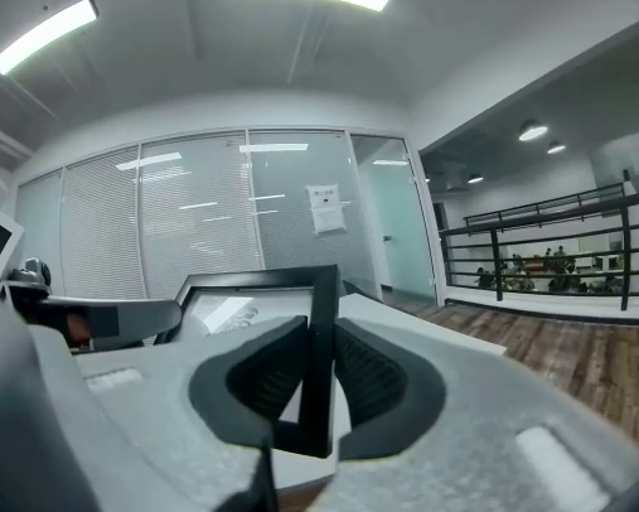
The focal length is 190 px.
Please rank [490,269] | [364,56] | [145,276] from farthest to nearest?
[490,269]
[364,56]
[145,276]

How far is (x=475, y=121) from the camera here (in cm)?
151.6

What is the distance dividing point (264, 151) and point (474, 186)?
23.268 feet

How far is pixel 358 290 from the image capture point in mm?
1449

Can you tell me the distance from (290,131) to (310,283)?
6.844ft

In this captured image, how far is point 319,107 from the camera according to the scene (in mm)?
1873

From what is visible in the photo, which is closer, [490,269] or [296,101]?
[296,101]

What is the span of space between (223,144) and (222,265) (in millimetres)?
1197

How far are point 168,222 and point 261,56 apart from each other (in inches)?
89.71

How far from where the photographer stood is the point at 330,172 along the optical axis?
193.3 cm

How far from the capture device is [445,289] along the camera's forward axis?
2.494 metres

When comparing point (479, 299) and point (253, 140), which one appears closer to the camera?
point (253, 140)

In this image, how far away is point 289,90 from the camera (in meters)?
1.745

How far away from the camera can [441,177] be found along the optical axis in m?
4.756

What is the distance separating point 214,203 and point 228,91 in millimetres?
1339

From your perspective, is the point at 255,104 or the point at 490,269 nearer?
the point at 255,104

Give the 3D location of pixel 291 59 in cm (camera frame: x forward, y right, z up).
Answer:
(166.4, -35.4, 246.7)

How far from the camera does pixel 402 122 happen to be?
2258 millimetres

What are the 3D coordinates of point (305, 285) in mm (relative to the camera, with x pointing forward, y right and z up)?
(238, -17, -37)

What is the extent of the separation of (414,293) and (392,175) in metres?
1.848

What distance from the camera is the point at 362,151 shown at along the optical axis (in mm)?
2193

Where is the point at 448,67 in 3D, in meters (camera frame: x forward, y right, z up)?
(1.382, 1.613, 2.217)

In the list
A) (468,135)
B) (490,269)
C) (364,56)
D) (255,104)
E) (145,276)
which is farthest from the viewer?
(468,135)
